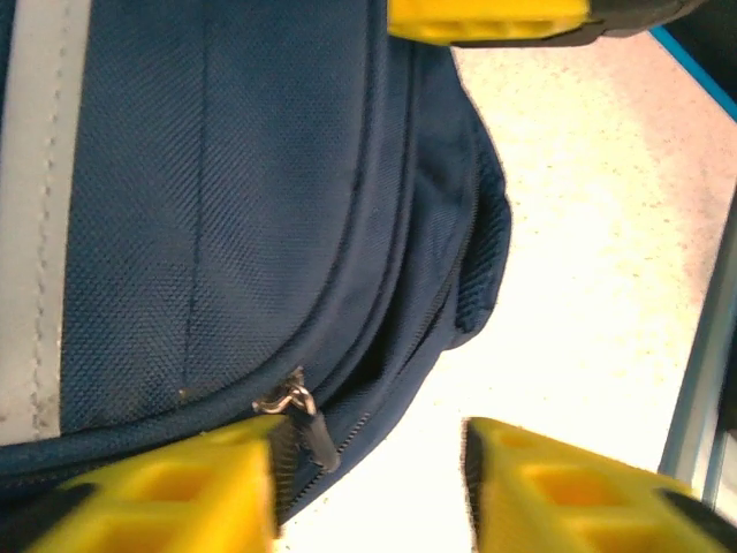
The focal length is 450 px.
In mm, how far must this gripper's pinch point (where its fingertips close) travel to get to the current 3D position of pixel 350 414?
33

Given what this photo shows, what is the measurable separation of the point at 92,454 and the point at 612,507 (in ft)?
0.26

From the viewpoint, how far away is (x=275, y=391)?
0.10 metres

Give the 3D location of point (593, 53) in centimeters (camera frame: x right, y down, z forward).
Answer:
(20.1, -19.9, 39.6)

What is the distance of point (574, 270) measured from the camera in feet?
0.92

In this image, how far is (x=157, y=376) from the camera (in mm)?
78

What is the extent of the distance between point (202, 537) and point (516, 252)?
0.788 ft

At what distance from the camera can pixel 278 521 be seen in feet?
0.30

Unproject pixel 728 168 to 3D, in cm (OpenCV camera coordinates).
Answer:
(34.2, -10.2, 42.1)

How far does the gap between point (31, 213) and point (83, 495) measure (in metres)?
0.04

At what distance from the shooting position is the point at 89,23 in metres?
0.07

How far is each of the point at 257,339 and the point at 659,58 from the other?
0.53 meters

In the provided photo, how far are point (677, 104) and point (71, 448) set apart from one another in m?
0.54

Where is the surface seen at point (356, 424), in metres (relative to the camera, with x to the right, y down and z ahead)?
(-0.003, 0.043, 0.128)

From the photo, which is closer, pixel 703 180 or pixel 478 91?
pixel 478 91

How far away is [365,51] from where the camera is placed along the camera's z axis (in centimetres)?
11.0

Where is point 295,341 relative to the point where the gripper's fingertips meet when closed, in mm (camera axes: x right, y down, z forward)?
(-18, -20, 7)

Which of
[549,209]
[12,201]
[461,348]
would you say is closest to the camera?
[12,201]

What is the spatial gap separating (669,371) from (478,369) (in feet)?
0.49

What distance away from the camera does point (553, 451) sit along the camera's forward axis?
0.242 ft

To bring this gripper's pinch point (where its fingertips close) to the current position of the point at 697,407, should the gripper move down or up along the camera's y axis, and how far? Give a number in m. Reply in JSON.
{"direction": "down", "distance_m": 0.049}

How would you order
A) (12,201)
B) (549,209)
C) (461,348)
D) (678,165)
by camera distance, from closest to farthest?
(12,201), (461,348), (549,209), (678,165)

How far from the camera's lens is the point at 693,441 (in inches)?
10.52

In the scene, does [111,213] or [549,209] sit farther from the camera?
[549,209]

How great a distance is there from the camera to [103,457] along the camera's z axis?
74 mm

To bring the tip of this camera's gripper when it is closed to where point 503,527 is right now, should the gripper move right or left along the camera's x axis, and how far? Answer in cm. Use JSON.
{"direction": "right", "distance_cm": 2.0}

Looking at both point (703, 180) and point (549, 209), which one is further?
point (703, 180)
